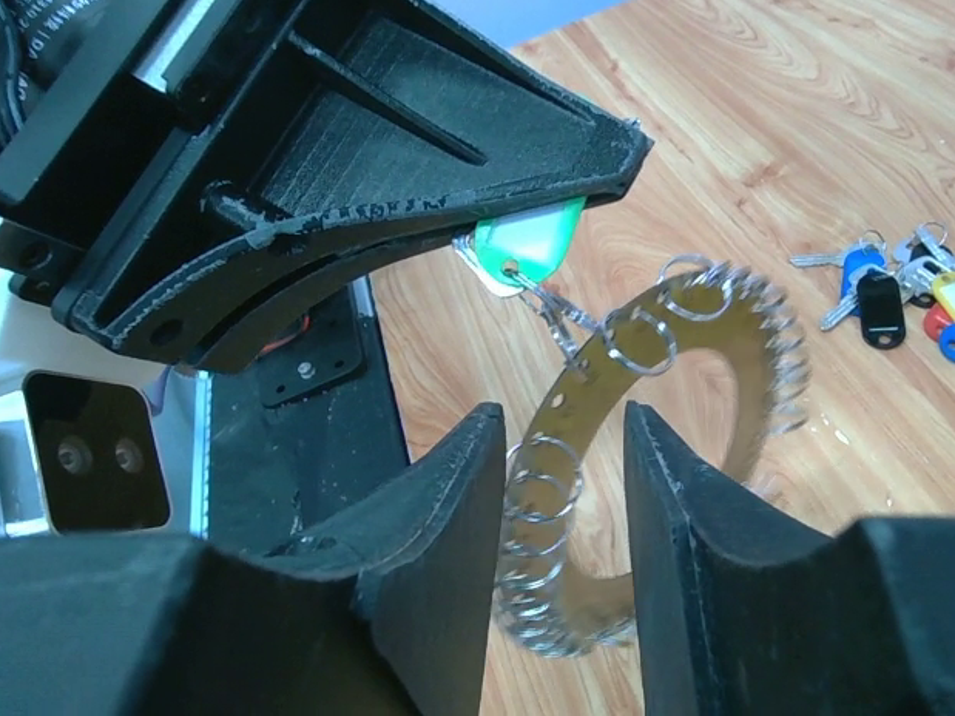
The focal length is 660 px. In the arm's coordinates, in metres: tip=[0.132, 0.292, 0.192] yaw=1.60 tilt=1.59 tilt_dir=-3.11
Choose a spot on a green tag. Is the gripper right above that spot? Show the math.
Green tag: at (525, 238)
Going straight down, the gripper lands at: (641, 655)
Gap right in the image ≈ 0.002 m
Gap up in the image ≈ 0.031 m
Image right, in the arm's axes = (cos(yaw), sin(yaw)) = (cos(1.60), sin(1.60)) = (-0.029, 1.000)
Image up, in the arm's axes = (-sin(yaw), cos(yaw)) = (-1.000, -0.029)
Move = gap right × image right + gap up × image up = 0.002 × (-0.029, 1.000) + 0.031 × (-1.000, -0.029) = (-0.031, 0.001) m
New position = tip + move = (0.132, 0.292) + (-0.031, 0.001) = (0.101, 0.293) m
Length of the move = √((-0.031)² + 0.001²) = 0.031 m
Lined up (within 0.02 m)? 0.031 ≥ 0.02, so no
